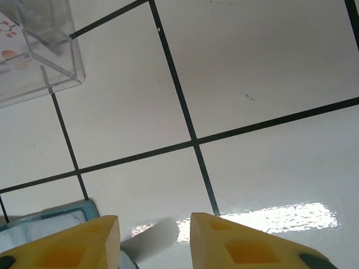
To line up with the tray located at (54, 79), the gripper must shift left.
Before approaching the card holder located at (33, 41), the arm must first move 85 mm left and 43 mm up.
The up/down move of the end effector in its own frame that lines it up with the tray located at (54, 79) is 13 mm up.
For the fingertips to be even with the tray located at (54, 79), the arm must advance 139 mm.
